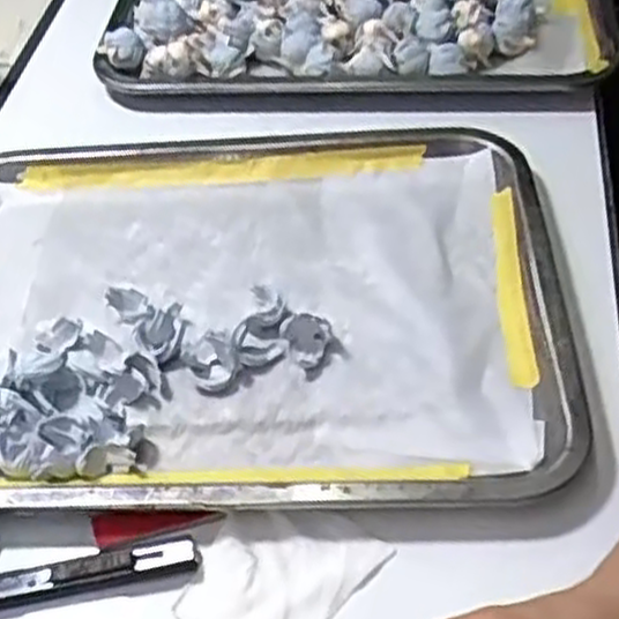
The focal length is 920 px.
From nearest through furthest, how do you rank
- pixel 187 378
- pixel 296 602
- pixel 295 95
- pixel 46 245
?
pixel 296 602 < pixel 187 378 < pixel 46 245 < pixel 295 95

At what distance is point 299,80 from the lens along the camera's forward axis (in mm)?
590

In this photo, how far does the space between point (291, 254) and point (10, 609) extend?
0.775ft

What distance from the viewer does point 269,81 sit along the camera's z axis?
23.34 inches

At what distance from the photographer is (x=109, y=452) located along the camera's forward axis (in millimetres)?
426

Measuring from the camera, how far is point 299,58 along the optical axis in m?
0.598

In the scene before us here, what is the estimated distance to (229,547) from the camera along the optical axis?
1.302ft

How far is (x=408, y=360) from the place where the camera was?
1.498 feet

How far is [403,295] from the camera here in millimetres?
483

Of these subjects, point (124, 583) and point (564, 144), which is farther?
point (564, 144)

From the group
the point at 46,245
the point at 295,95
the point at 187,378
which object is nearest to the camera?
the point at 187,378

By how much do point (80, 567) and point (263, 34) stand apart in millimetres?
380

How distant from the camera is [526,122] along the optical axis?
0.565m

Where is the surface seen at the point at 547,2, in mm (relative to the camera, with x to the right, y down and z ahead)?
(154, -198, 612)

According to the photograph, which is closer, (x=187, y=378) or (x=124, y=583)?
(x=124, y=583)

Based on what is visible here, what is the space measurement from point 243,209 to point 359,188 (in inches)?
2.71

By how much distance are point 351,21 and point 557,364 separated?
290mm

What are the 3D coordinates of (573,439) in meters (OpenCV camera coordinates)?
(0.115, 0.057, 0.403)

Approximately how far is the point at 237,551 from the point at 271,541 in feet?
0.053

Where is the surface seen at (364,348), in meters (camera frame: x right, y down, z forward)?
(0.028, 0.020, 0.469)

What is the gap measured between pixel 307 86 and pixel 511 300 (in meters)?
0.202

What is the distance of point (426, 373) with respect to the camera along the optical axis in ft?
1.476
